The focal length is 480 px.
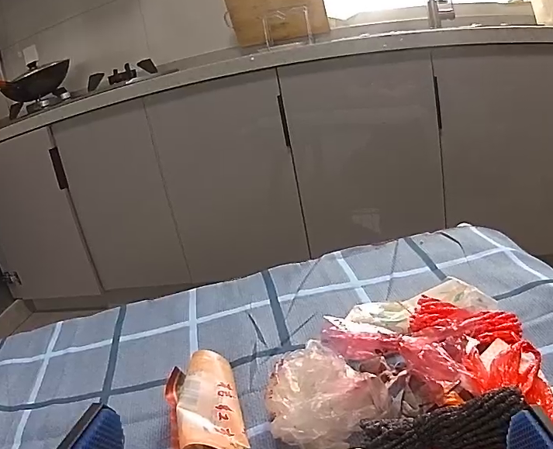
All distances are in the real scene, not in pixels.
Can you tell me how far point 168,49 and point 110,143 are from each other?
613 mm

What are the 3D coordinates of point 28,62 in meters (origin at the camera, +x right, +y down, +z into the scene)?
(-1.211, -0.811, 2.019)

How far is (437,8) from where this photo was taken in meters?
1.51

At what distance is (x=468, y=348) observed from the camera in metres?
0.35

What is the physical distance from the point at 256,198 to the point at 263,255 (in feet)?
0.63

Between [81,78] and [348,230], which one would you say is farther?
[81,78]

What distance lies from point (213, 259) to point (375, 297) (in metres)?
1.06

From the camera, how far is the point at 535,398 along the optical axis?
0.939 feet

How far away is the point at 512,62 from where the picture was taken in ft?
3.73

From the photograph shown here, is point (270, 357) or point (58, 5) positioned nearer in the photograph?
point (270, 357)

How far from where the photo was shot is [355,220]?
55.84 inches

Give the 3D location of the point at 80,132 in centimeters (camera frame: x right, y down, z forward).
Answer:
(-65.4, -31.4, 148.7)

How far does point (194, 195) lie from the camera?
1494 millimetres

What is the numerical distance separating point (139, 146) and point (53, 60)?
979mm

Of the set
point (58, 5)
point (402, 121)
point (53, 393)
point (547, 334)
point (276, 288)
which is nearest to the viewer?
point (547, 334)

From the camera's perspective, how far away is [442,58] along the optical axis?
118.3 centimetres

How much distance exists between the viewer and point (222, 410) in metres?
0.40

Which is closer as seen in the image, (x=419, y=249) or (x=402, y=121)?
(x=419, y=249)

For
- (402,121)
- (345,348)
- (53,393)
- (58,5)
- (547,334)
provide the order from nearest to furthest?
(345,348)
(547,334)
(53,393)
(402,121)
(58,5)

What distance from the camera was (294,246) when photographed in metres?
1.49

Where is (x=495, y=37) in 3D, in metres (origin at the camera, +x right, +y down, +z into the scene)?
(0.569, -0.514, 1.115)

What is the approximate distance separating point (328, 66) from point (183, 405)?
1.07 metres

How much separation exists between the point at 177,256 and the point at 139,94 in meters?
0.55
